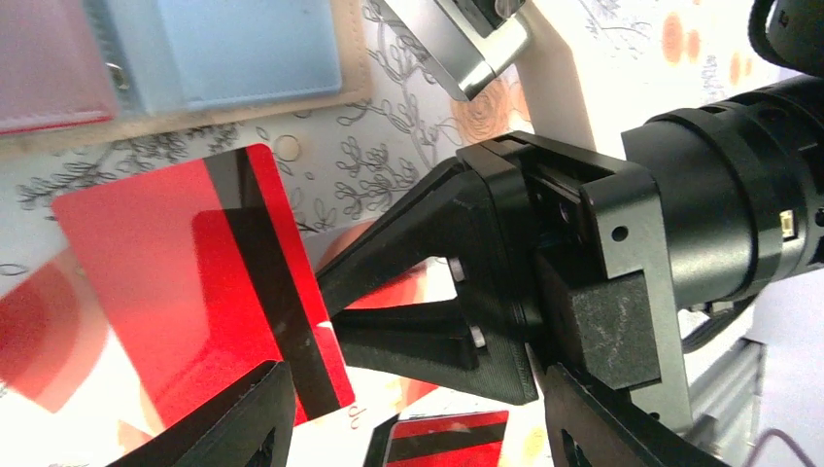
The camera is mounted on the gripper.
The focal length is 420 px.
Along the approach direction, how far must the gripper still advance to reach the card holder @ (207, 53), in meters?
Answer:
0.053m
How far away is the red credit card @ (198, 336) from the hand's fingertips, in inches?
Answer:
2.3in
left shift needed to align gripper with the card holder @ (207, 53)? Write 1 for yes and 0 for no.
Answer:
1
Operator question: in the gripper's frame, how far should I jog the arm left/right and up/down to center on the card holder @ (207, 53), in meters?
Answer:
0.060m left; 0.067m up
